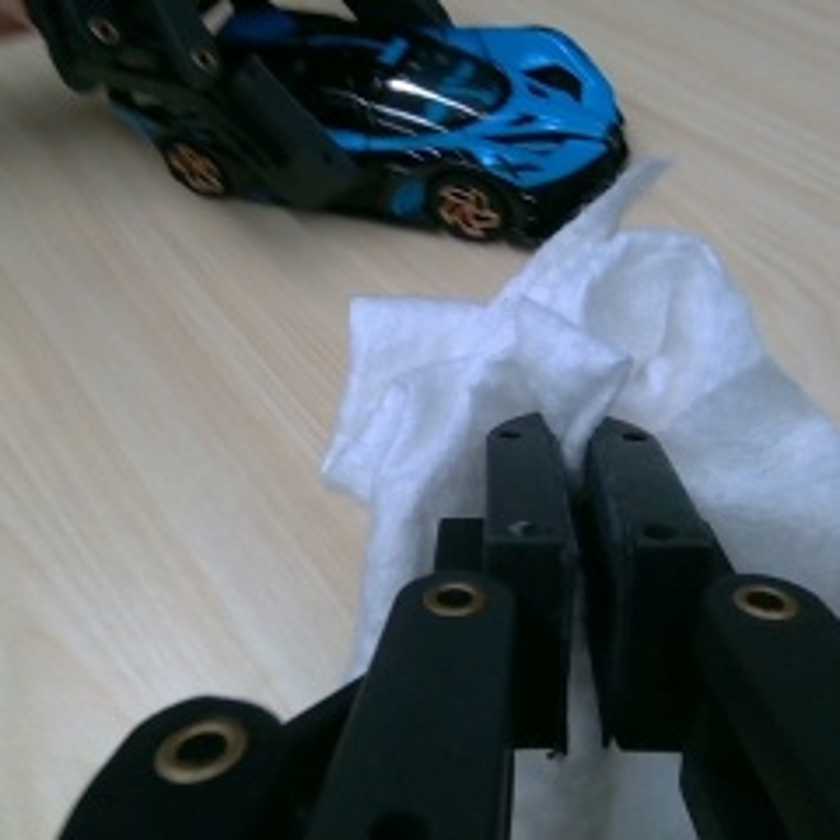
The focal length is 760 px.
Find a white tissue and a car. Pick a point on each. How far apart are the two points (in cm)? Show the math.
White tissue: pixel (673, 344), depth ≈ 12.9 cm
Car: pixel (467, 117), depth ≈ 20.6 cm
Gap across the image ≈ 7.9 cm
Depth gap = 20.6 - 12.9 = 7.7 cm
Total distance = √(gap across the image² + depth gap²) = √(7.9² + 7.7²) = 11.0 cm
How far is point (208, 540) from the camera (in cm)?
16.6
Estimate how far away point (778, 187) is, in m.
0.21
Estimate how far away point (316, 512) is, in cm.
16.7
